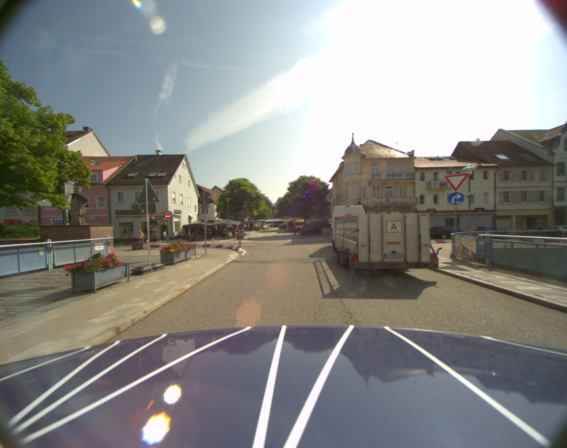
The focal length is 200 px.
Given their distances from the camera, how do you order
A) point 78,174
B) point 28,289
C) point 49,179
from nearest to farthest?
1. point 28,289
2. point 49,179
3. point 78,174

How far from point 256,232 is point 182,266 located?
33.3 meters

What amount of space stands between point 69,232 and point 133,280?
601 cm

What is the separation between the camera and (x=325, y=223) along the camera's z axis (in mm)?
49035

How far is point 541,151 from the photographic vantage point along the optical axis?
2813 cm

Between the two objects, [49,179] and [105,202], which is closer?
[49,179]

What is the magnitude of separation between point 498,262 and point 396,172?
24252 mm

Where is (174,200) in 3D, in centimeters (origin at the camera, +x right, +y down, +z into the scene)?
(-1564, -373, 2827)

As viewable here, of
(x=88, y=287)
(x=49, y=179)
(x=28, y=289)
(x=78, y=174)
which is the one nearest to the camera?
(x=88, y=287)

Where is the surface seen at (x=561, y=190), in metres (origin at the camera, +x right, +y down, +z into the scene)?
(38.27, -4.95, 27.49)

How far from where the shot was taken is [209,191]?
43.7 metres

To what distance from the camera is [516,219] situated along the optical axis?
2859cm

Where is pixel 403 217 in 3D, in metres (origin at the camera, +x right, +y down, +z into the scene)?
(16.15, -1.14, 26.94)

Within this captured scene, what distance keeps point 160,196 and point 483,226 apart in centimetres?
4365

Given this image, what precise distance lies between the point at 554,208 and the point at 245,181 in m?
45.2

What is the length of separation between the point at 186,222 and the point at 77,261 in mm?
25367

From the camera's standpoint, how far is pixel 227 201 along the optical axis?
3013 cm

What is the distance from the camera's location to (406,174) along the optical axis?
85.4 feet

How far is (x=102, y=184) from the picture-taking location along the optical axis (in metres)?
25.8

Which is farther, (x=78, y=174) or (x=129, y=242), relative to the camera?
(x=129, y=242)

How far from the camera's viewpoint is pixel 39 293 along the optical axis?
16.3ft

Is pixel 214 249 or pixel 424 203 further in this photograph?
pixel 424 203

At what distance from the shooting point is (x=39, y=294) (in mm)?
4909
